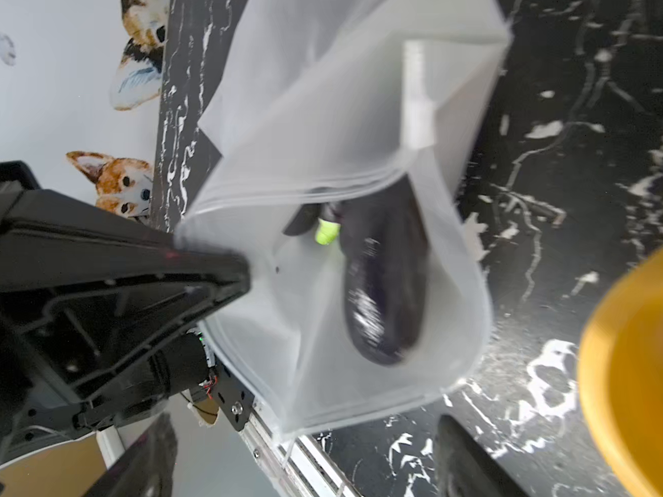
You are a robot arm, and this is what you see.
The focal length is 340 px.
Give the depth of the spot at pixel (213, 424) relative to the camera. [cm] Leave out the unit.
45.8

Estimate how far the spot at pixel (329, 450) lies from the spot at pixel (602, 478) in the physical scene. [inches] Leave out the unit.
7.9

